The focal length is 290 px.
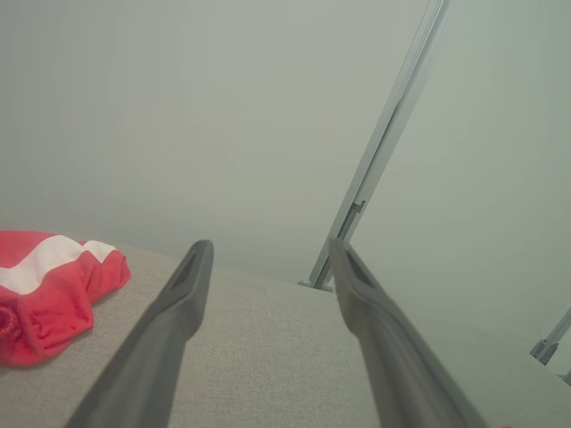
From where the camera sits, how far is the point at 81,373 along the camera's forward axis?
210 millimetres

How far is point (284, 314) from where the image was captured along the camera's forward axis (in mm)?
384

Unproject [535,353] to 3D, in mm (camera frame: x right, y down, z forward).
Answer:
(931, 520, 1054)

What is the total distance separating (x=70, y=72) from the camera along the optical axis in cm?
54.8

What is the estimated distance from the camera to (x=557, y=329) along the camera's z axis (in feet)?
3.359

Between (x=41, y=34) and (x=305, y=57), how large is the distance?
507 mm

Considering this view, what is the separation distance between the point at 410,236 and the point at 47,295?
0.810 metres

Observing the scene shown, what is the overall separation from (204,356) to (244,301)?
119 millimetres

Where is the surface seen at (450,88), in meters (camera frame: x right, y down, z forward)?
(0.396, -0.301, 0.717)

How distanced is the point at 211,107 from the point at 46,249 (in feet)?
1.449

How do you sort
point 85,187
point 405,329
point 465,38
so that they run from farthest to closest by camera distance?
1. point 465,38
2. point 85,187
3. point 405,329

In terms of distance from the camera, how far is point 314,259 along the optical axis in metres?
0.791

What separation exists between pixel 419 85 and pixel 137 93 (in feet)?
2.063

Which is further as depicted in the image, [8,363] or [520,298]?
[520,298]

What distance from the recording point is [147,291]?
331mm

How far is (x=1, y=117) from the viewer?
0.544 metres

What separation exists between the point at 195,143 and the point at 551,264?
3.750 ft

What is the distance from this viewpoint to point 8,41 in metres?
0.509

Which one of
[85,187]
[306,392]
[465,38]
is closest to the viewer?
[306,392]

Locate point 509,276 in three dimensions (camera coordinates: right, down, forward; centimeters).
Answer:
(71.2, 19.8, 92.4)

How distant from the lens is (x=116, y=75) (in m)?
0.567

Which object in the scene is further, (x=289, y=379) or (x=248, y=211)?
(x=248, y=211)
